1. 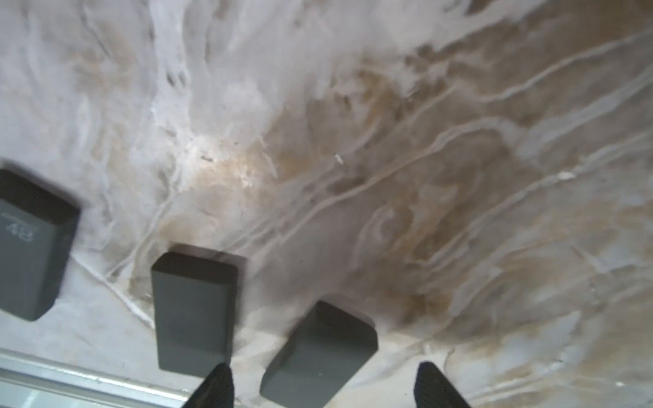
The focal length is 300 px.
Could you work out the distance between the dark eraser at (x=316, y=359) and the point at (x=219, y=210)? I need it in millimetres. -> 58 mm
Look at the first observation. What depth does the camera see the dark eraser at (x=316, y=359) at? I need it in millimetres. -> 103 mm
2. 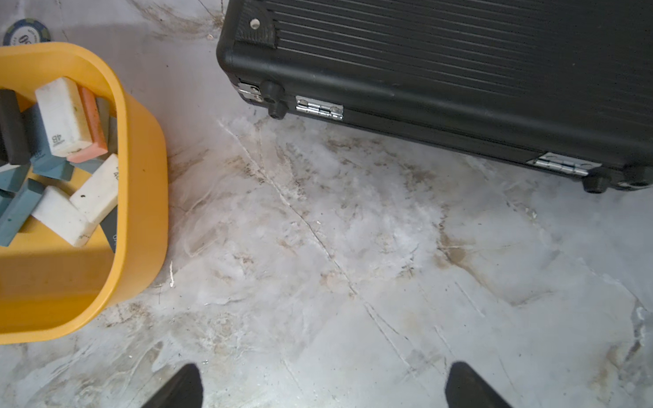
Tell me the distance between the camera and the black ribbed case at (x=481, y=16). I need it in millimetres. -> 174 mm
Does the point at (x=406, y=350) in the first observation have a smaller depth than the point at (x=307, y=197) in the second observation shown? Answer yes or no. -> yes
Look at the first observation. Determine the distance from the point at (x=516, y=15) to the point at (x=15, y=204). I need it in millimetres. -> 137 mm
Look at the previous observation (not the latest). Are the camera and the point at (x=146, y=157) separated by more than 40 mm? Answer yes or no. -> yes
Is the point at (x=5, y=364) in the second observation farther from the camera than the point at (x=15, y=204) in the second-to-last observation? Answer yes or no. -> yes
